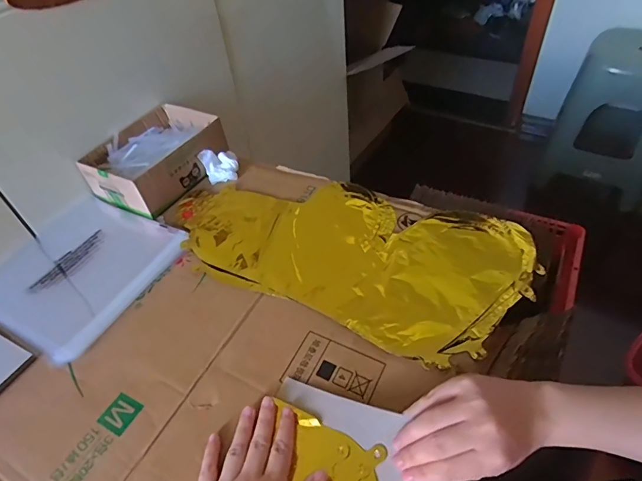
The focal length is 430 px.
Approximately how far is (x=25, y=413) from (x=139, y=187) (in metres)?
0.293

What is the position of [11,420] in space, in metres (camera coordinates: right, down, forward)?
(-0.310, 0.180, 0.427)

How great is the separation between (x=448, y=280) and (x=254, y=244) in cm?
24.9

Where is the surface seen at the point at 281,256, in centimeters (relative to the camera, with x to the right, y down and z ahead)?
(-5.0, 2.0, 54.1)

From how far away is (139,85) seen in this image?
0.722m

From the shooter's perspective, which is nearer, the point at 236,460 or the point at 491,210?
the point at 236,460

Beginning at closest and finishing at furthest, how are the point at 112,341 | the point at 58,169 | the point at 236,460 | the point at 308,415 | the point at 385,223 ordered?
the point at 236,460
the point at 308,415
the point at 112,341
the point at 385,223
the point at 58,169

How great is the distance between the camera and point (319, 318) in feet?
1.569

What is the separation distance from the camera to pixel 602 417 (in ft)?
1.156

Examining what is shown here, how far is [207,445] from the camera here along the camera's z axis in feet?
1.272

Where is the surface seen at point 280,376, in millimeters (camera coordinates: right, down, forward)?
(-41, 138, 435)

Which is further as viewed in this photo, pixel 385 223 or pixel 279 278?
pixel 385 223

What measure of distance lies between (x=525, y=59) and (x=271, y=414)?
81.63 inches

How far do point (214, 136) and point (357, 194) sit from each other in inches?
9.71

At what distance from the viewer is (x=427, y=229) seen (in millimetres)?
563

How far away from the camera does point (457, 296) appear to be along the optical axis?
1.608 feet

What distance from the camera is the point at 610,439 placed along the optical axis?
0.350 m

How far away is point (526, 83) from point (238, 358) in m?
2.127

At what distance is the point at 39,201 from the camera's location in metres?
0.630

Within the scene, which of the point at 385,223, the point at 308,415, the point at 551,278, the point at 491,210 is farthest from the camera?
the point at 491,210

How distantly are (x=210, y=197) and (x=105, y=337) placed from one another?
245 mm

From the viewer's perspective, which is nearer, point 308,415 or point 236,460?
point 236,460

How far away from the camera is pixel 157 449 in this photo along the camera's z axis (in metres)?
0.398
